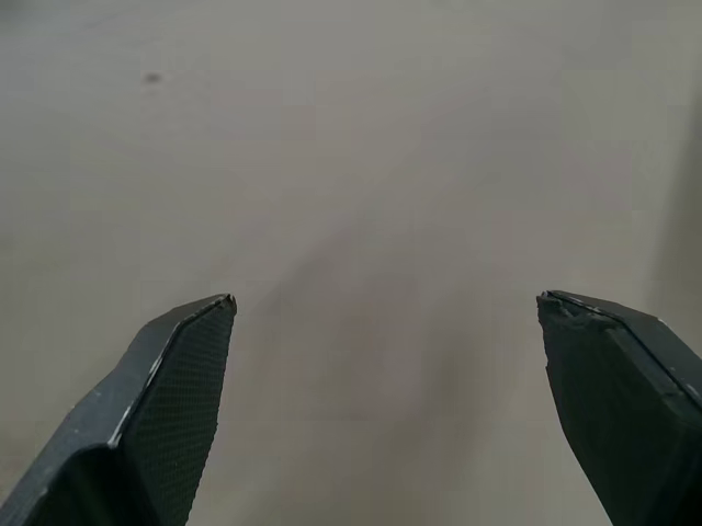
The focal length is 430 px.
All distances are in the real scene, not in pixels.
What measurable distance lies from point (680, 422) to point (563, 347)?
0.102 feet

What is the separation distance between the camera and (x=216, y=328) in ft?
0.295

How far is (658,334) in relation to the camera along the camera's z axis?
68 millimetres

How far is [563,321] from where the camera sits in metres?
0.088

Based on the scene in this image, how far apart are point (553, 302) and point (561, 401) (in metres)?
0.020

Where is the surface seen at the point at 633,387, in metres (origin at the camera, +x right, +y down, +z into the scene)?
(0.044, 0.019, 0.065)

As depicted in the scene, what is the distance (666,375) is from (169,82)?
0.251 metres

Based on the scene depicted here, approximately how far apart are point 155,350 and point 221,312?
0.025m

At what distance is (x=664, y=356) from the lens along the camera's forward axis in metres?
0.064

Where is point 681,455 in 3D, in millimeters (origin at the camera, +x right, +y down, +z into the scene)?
(45, 26, 57)

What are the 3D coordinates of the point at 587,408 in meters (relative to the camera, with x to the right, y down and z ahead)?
(0.044, 0.027, 0.077)

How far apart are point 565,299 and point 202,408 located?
75 mm

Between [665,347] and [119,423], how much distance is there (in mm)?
80

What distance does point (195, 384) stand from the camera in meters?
0.077

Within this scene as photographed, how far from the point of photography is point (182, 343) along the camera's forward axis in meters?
0.072

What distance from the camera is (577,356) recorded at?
0.081m

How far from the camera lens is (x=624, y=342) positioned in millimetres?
68

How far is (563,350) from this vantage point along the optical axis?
8.7 cm
